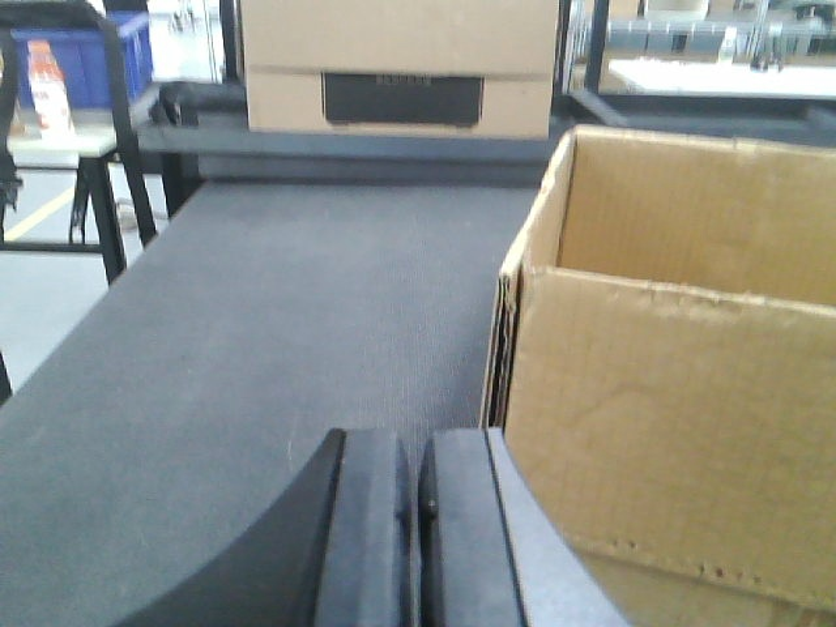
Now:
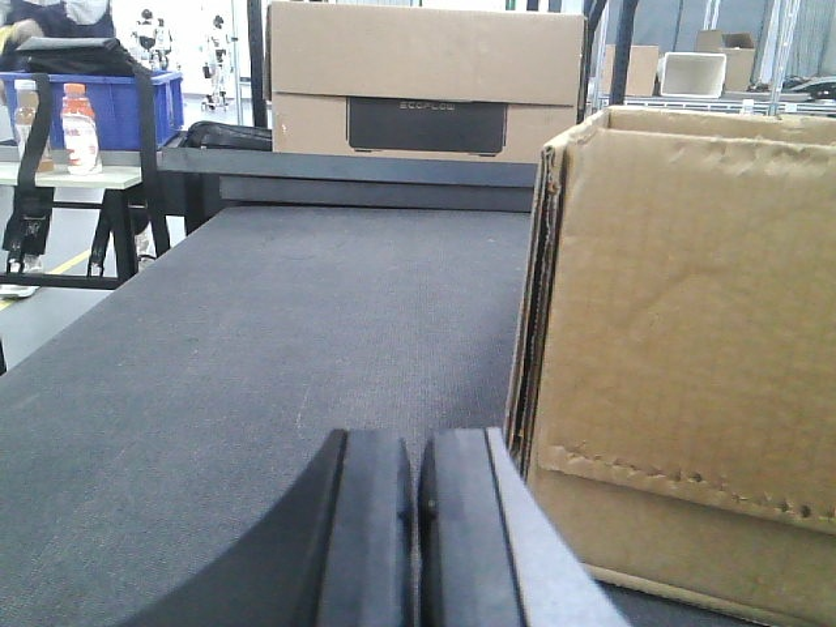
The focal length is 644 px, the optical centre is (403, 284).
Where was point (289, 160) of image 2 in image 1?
[266, 138]
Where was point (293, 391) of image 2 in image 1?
[283, 415]
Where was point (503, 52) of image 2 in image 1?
[479, 23]
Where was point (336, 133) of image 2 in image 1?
[312, 108]
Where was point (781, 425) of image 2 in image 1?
[700, 508]
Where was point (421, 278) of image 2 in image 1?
[400, 275]
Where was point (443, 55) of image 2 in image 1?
[418, 27]
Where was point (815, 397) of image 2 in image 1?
[728, 489]
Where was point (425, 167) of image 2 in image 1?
[402, 142]
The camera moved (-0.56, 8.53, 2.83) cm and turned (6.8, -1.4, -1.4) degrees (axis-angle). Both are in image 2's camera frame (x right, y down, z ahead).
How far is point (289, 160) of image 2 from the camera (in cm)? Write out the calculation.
Match in image 1: (266, 138)
Lens distortion: small
With the camera's turn undone = (266, 138) rotated by (-6.8, 1.4, 1.4) degrees = (287, 214)
Shift in y = 214 - 160 = 54 px
Pixels from centre = 214 - 284 = -70 px
Depth = (focal length × move down - pixels from centre × move ahead) / shift = (644 × 8.53 - (-70) × 2.83) / 54 = (5493.32 - (-198.1)) / 54 = 5691.42 / 54 = 105.4 cm
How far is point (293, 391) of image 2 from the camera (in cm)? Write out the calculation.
Match in image 1: (283, 415)
Lens distortion: small
With the camera's turn undone = (283, 415) rotated by (-6.8, 1.4, 1.4) degrees = (291, 493)
Shift in y = 493 - 391 = 102 px
Pixels from centre = 493 - 284 = 209 px
Depth = (focal length × move down - pixels from centre × move ahead) / shift = (644 × 8.53 - 209 × 2.83) / 102 = (5493.32 - 591.47) / 102 = 4901.85 / 102 = 48.1 cm
